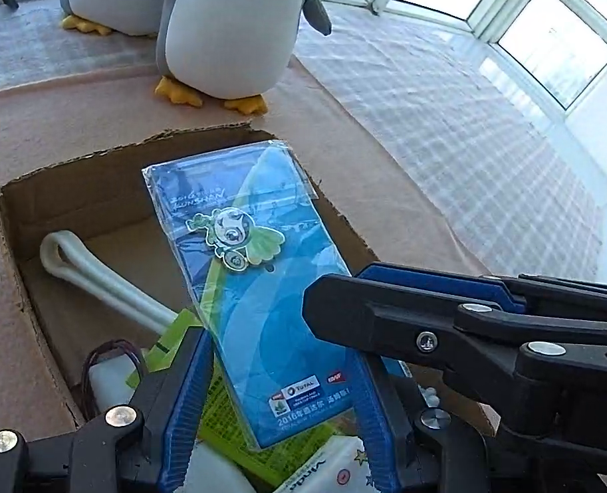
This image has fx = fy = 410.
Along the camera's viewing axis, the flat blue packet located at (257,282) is 12 cm out.
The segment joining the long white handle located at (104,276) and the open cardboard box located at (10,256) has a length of 5 cm.
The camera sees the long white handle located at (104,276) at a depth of 18 cm.
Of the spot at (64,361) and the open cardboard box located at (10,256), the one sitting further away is the spot at (64,361).
